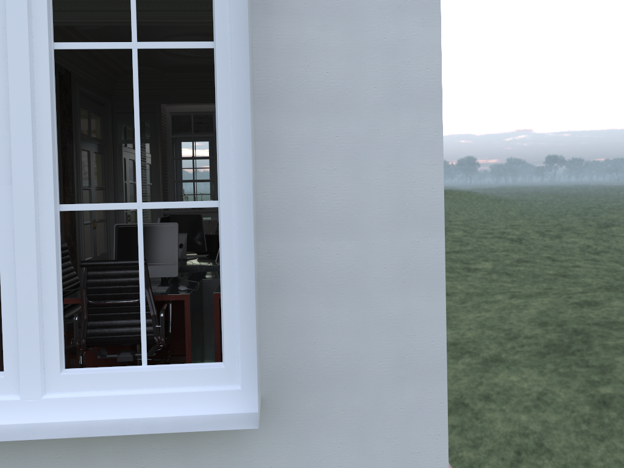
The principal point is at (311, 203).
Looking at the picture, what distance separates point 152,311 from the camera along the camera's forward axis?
3585mm

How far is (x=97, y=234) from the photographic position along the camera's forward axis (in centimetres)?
678

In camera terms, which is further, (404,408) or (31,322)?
(404,408)

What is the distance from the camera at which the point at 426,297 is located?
2.02 meters

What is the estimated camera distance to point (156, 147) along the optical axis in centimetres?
732

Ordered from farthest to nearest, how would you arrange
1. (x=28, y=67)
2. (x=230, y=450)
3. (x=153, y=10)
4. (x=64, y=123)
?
(x=64, y=123)
(x=153, y=10)
(x=230, y=450)
(x=28, y=67)

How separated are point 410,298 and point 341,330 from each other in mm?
284

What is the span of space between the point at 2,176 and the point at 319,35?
1195mm

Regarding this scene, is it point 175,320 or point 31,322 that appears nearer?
point 31,322

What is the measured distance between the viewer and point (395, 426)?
6.65 feet

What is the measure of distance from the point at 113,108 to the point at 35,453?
6.00 metres

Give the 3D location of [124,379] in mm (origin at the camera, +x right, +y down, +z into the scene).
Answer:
(-641, 599, 1841)

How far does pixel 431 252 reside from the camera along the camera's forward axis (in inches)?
79.5

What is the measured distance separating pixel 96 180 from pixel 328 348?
18.3 ft

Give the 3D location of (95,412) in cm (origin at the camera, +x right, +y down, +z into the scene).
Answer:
(-73, 71, 182)

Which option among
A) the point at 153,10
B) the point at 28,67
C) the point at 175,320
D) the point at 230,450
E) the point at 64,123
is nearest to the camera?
the point at 28,67

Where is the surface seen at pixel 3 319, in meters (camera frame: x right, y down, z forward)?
(-1.03, 0.39, 1.81)

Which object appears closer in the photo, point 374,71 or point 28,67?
point 28,67

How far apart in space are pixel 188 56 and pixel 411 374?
506 cm

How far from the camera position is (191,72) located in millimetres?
6985

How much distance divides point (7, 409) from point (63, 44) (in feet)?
4.07

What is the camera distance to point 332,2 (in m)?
1.97

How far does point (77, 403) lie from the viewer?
1.82 meters
